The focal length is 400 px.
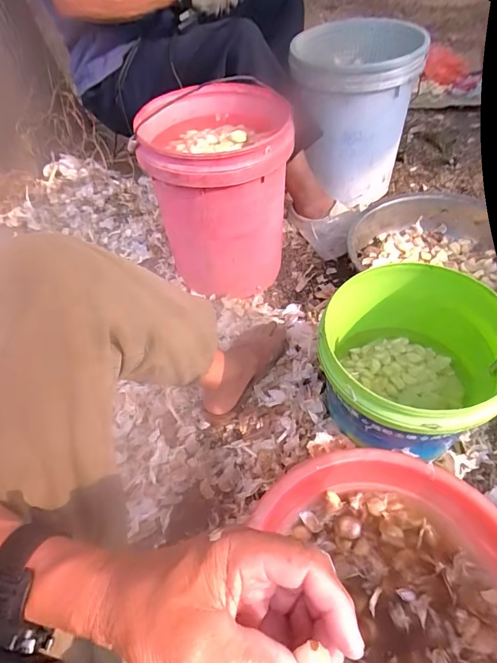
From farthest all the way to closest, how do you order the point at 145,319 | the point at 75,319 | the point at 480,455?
the point at 480,455 > the point at 145,319 > the point at 75,319

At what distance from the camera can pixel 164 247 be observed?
1.13 m

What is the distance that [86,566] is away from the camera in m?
0.23

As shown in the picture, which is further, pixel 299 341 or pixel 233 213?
pixel 299 341

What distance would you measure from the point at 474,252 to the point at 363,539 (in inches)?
29.00

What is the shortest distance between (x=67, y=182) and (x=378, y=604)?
144.5cm

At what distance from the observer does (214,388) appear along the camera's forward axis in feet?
2.40

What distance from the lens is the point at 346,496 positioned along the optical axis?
609 mm

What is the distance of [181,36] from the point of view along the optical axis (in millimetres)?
926

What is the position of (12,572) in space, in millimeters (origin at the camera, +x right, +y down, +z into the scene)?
(-139, 142, 234)

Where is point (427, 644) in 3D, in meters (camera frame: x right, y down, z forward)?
(0.224, 0.393, 0.501)

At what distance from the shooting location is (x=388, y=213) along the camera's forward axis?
100.1 centimetres

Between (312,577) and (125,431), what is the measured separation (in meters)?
0.63

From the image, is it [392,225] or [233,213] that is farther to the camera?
[392,225]

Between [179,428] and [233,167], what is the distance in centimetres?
48.1

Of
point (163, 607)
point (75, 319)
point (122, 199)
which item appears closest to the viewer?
point (163, 607)

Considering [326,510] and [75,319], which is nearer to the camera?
[75,319]

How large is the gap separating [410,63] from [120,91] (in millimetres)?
693

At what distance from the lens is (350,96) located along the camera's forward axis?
0.89 metres

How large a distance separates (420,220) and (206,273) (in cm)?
57.0

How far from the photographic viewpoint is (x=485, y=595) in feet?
1.71

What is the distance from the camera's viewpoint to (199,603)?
0.688ft

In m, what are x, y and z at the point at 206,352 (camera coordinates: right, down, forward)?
(-0.065, 0.032, 0.619)
